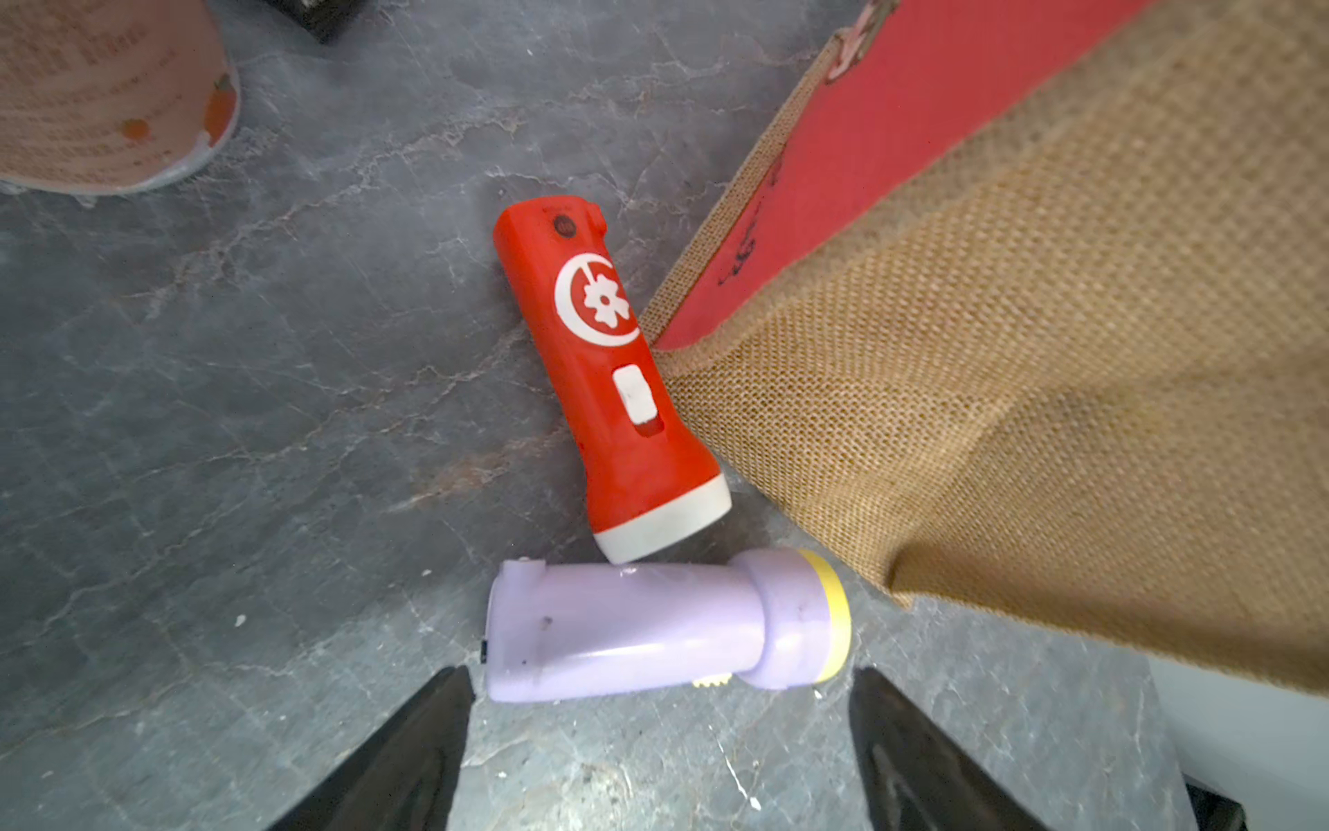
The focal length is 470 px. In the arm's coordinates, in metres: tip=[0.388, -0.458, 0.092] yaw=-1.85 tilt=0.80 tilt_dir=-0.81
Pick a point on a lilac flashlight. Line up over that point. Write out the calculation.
Lilac flashlight: pixel (588, 630)
Where the gripper would land: (588, 635)
Offset right in the image ~ 0.000 m
Offset up in the image ~ 0.002 m
Image right, in the arm's axes = (cos(yaw), sin(yaw)) = (cos(-1.85), sin(-1.85)) = (-0.276, -0.961)
Image up, in the arm's axes = (-sin(yaw), cos(yaw)) = (0.961, -0.276)
Move = offset right * image right + offset up * image up = 0.000 * (-0.276, -0.961) + 0.002 * (0.961, -0.276) = (0.002, -0.001) m
Goal = tip + move = (0.388, -0.458) + (0.002, -0.001) = (0.390, -0.459) m
Length of the move = sqrt(0.002**2 + (-0.001)**2) = 0.002 m
Lined up before moving (within 0.02 m)? 0.002 < 0.02, so yes
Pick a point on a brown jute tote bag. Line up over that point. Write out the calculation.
Brown jute tote bag: pixel (985, 321)
Where the gripper would land: (588, 635)
Offset right in the image ~ 0.076 m
Offset up in the image ~ 0.076 m
Image right, in the arm's axes = (cos(yaw), sin(yaw)) = (cos(-1.85), sin(-1.85)) = (-0.276, -0.961)
Image up, in the arm's axes = (-sin(yaw), cos(yaw)) = (0.961, -0.276)
Move = offset right * image right + offset up * image up = 0.076 * (-0.276, -0.961) + 0.076 * (0.961, -0.276) = (0.052, -0.094) m
Goal = tip + move = (0.388, -0.458) + (0.052, -0.094) = (0.440, -0.552) m
Length of the move = sqrt(0.052**2 + (-0.094)**2) = 0.107 m
Lined up before moving (within 0.02 m)? 0.107 >= 0.02, so no
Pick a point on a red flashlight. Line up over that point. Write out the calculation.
Red flashlight: pixel (657, 492)
Where the gripper would land: (588, 635)
Offset right in the image ~ 0.019 m
Offset up in the image ~ 0.039 m
Image right, in the arm's axes = (cos(yaw), sin(yaw)) = (cos(-1.85), sin(-1.85)) = (-0.276, -0.961)
Image up, in the arm's axes = (-sin(yaw), cos(yaw)) = (0.961, -0.276)
Move = offset right * image right + offset up * image up = 0.019 * (-0.276, -0.961) + 0.039 * (0.961, -0.276) = (0.032, -0.029) m
Goal = tip + move = (0.388, -0.458) + (0.032, -0.029) = (0.420, -0.487) m
Length of the move = sqrt(0.032**2 + (-0.029)**2) = 0.043 m
Lined up before moving (within 0.02 m)? 0.043 >= 0.02, so no
